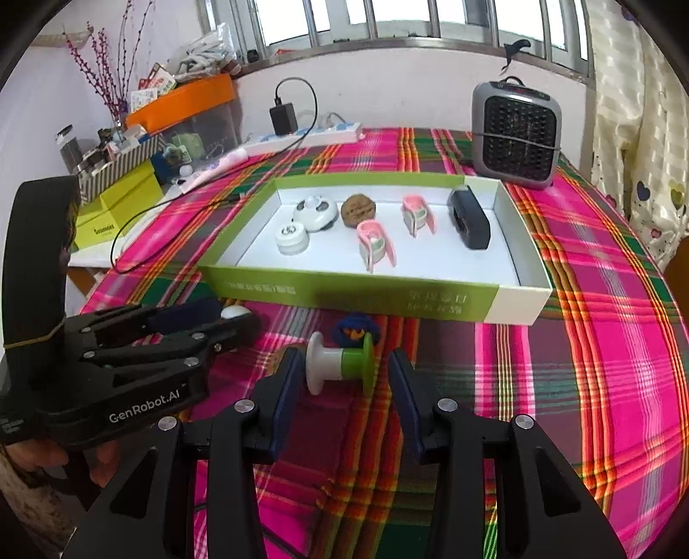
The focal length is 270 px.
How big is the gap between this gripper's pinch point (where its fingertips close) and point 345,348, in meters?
0.007

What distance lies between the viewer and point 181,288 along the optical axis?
221 millimetres

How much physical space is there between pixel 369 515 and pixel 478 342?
11.6cm

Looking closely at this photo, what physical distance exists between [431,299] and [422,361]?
3.6 cm

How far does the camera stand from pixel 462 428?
64 millimetres

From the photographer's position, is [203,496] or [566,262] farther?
[566,262]

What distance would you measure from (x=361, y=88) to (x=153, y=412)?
2.162 feet

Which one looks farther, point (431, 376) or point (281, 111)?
point (281, 111)

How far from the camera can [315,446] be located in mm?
119

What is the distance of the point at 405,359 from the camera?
10.5 cm

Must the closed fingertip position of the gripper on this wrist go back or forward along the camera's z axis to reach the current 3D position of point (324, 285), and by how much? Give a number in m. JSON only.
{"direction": "forward", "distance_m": 0.029}

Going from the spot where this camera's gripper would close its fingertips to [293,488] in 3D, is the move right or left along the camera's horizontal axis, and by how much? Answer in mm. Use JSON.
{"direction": "left", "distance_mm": 26}

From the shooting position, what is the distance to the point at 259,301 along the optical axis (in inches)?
7.49

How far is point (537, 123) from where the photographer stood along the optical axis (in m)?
0.20

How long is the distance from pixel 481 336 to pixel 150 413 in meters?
0.18

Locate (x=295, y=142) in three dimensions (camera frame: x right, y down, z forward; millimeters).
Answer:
(-88, -274, 438)

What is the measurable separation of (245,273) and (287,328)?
47mm

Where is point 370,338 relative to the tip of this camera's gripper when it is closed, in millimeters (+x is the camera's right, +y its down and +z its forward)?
(13, -12, 2)

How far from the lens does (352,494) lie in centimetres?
9.9

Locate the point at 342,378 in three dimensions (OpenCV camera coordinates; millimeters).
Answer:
(0, 44, 126)

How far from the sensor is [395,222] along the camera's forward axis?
0.772 ft

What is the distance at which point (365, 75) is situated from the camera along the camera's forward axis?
45.3 cm

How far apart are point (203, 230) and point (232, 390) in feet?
0.73

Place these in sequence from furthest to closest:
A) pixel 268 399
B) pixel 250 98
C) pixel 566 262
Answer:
pixel 250 98 > pixel 566 262 > pixel 268 399

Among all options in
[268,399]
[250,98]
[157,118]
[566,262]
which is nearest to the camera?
[268,399]

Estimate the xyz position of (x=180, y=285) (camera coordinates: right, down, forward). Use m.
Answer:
(-0.158, -0.003, 0.225)

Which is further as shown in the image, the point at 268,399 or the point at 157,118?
the point at 157,118
